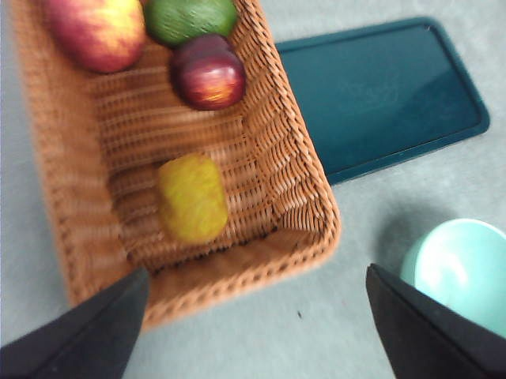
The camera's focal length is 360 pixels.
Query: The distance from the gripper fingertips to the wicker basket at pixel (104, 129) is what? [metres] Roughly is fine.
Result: Around 0.25 metres.
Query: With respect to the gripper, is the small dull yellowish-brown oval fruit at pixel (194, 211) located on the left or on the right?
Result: Left.
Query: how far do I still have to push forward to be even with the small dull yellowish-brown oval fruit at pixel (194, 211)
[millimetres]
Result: Around 136 millimetres.
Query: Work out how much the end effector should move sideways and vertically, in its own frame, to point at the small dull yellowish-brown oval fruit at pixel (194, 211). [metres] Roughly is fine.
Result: Left by 0.05 metres, down by 0.04 metres.
